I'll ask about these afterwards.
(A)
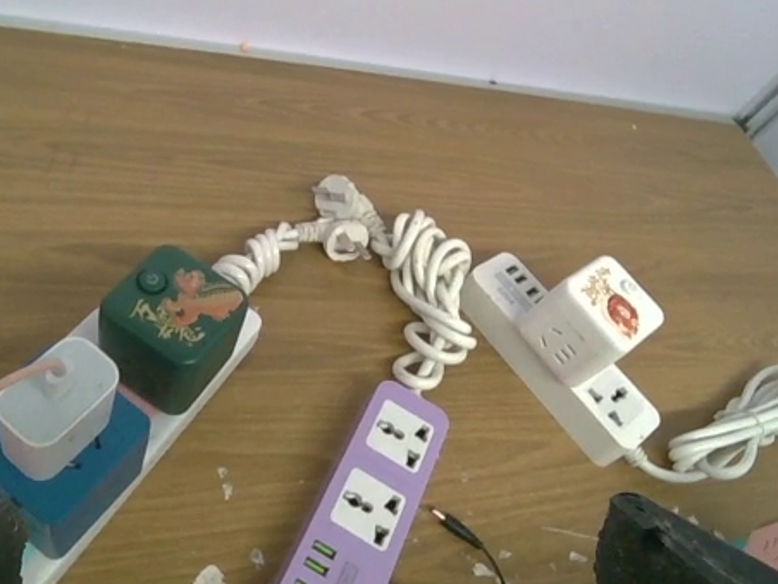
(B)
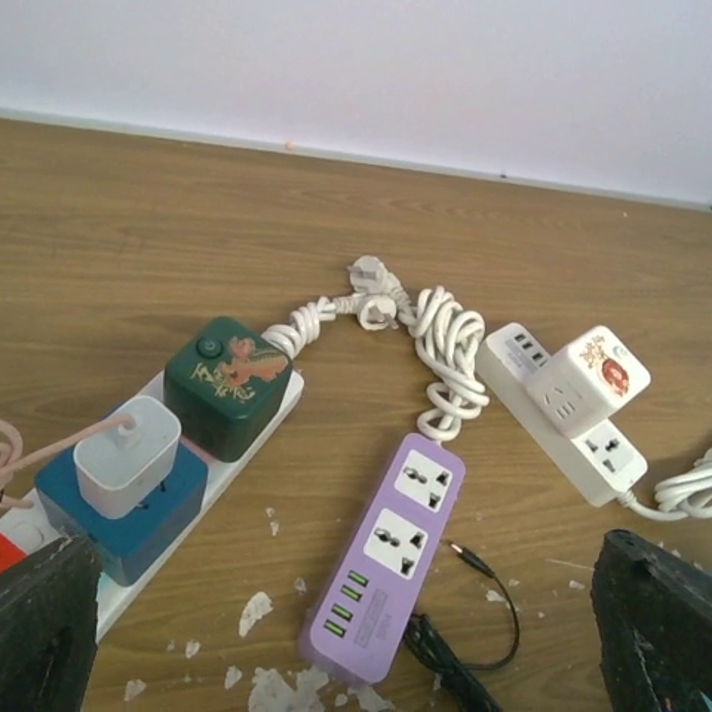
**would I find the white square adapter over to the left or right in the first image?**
Right.

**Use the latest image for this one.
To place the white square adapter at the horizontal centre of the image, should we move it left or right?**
Left.

